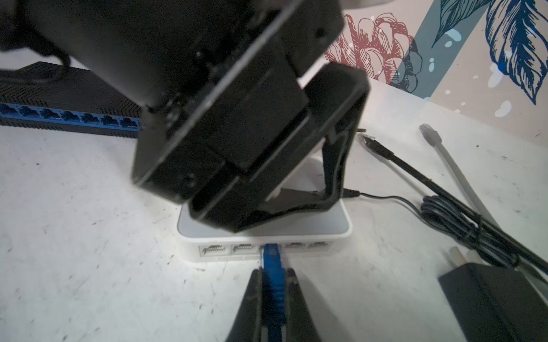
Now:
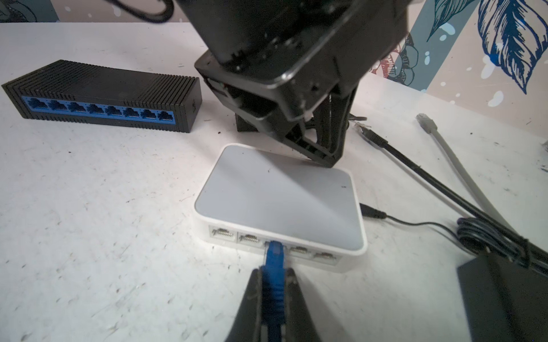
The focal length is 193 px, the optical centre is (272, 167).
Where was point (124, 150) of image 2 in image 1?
[99, 162]
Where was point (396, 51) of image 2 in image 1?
[399, 57]
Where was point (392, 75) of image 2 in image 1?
[395, 82]
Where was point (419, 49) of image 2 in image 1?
[423, 55]
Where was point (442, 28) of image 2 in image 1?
[447, 34]
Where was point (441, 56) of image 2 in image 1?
[446, 63]
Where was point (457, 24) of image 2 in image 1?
[464, 31]
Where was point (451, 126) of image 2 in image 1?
[456, 137]
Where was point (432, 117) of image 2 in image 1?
[436, 128]
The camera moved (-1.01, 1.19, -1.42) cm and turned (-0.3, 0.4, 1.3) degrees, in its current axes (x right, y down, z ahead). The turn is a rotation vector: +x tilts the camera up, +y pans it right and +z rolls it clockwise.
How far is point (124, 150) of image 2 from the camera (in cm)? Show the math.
Match in image 1: (99, 162)
Lens distortion: small
With the camera's turn undone = (99, 162) rotated by (0.3, -0.4, -1.3) degrees = (96, 165)
Disparity in x = 96 - 124 = -28 px
Pixels from centre = 96 - 272 = -176 px
Depth = (focal length * move right - pixels from centre * move ahead) / disparity = (193 * (-1.01) - (-176) * (-1.42)) / (-28) = (-194.93 - 249.92) / (-28) = -444.85 / (-28) = 15.9 cm
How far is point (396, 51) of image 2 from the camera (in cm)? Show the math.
Match in image 1: (399, 57)
Lens distortion: small, but non-square pixels can throw off triangulation
Depth by eye: about 44.6 cm
